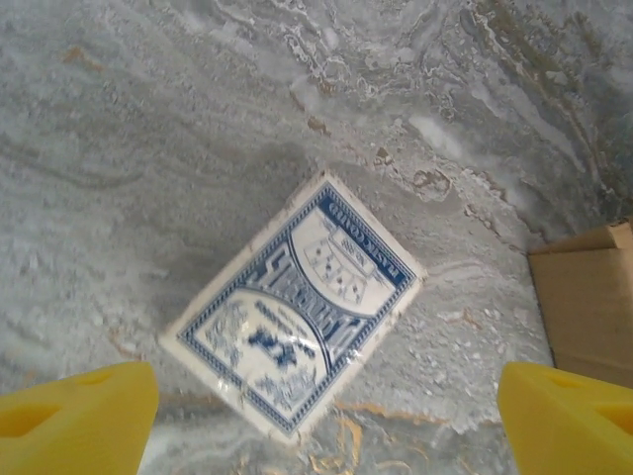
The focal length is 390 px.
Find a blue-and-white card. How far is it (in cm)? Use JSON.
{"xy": [292, 317], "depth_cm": 14.6}
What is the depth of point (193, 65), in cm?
16.2
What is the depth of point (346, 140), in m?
0.181
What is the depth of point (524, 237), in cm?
20.9
